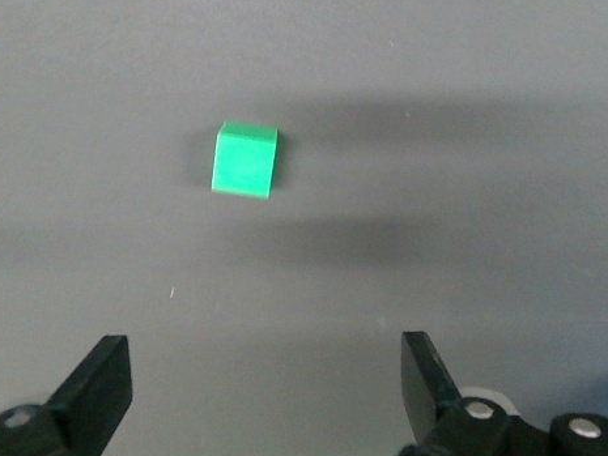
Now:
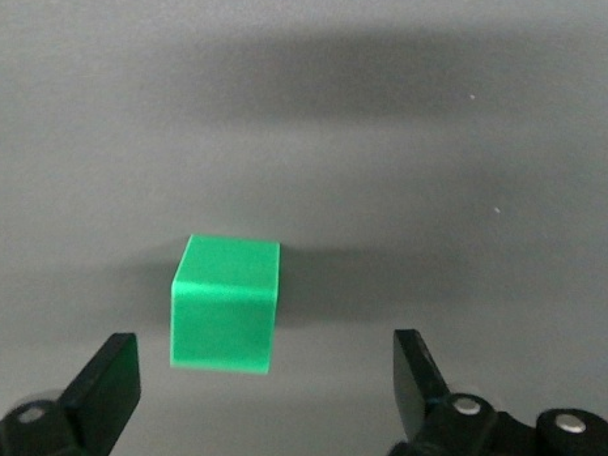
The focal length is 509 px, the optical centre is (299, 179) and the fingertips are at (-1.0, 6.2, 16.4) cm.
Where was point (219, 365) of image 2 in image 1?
[241, 191]
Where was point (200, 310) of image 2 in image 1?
[232, 150]
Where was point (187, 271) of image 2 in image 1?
[226, 130]
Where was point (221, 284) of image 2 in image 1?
[246, 137]
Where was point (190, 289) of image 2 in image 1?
[228, 138]
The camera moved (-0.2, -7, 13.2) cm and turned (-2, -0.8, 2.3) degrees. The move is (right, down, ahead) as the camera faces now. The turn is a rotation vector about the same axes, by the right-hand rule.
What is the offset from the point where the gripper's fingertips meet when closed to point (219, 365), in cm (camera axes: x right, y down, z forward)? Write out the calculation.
Match in image 1: (241, 191)
Lens distortion: small
With the camera's turn undone = (241, 191) rotated by (2, 0.8, -2.3) degrees = (248, 175)
Parallax in y = 175 - 365 = -190 px
Pixels from centre = 175 - 179 = -4 px
Depth = (focal length * move down - pixels from centre * move ahead) / parallax = (509 * (-7) - (-4) * 13.2) / (-190) = (-3563 - (-52.8)) / (-190) = -3510.2 / (-190) = 18.5 cm
Right of the camera = (x - centre x) * depth / focal length = (219 - 299) * 18.5 / 509 = -2.9 cm
Down from the camera = (y - centre y) * depth / focal length = (365 - 179) * 18.5 / 509 = 6.8 cm
From the fingertips = (right, down, depth) - fingertips = (-2.9, 6.8, 18.5) - (-1.0, 6.2, 16.4) = (-1.9, 0.6, 2.1) cm
If I closed now, would that point be between the fingertips? no
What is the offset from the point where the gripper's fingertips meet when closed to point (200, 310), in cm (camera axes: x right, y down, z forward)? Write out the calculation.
Match in image 1: (232, 150)
Lens distortion: small
With the camera's turn undone = (232, 150) rotated by (2, 0.8, -2.3) degrees = (238, 135)
Parallax in y = 135 - 310 = -175 px
Pixels from centre = 135 - 179 = -44 px
Depth = (focal length * move down - pixels from centre * move ahead) / parallax = (509 * (-7) - (-44) * 13.2) / (-175) = (-3563 - (-580.8)) / (-175) = -2982.2 / (-175) = 17.0 cm
Right of the camera = (x - centre x) * depth / focal length = (200 - 299) * 17.0 / 509 = -3.3 cm
Down from the camera = (y - centre y) * depth / focal length = (310 - 179) * 17.0 / 509 = 4.4 cm
From the fingertips = (right, down, depth) - fingertips = (-3.3, 4.4, 17.0) - (-1.0, 6.2, 16.4) = (-2.3, -1.8, 0.6) cm
If I closed now, would that point be between the fingertips? no
